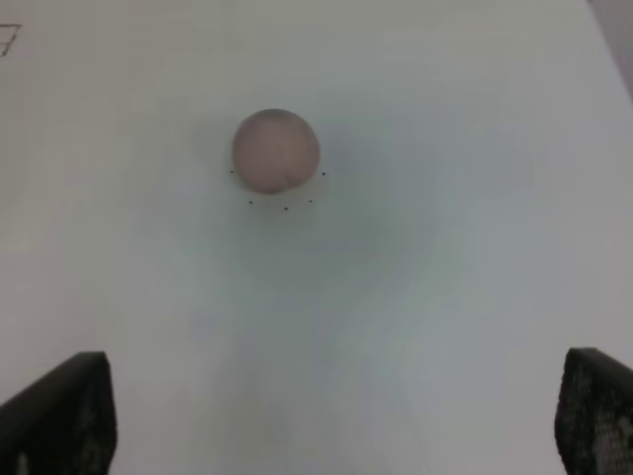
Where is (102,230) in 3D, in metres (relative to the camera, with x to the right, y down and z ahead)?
(-0.155, -0.006, 0.435)

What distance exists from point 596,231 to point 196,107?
32.2cm

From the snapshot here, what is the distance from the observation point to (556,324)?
0.38 m

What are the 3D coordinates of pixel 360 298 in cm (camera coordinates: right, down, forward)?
(2.7, 3.9, 39.2)

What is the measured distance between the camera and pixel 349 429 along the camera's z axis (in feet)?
1.13

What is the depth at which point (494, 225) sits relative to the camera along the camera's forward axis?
0.42 metres

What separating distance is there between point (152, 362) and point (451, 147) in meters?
0.27

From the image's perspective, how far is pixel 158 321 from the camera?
39.0 cm

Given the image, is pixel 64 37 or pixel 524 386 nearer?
pixel 524 386

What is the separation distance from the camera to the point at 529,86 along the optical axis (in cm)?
50.0

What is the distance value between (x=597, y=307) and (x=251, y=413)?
0.734 ft

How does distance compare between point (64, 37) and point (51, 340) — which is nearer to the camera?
point (51, 340)

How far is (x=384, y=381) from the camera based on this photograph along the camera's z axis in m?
0.36

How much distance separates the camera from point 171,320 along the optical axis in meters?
0.39

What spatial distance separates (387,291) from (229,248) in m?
0.11

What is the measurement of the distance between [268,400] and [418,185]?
0.19 meters

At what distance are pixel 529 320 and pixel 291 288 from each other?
15.2 cm

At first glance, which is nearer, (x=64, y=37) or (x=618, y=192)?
(x=618, y=192)

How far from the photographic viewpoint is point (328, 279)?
1.318ft

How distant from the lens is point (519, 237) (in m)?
0.41

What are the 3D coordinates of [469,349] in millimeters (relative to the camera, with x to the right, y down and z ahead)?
(92, 68, 369)
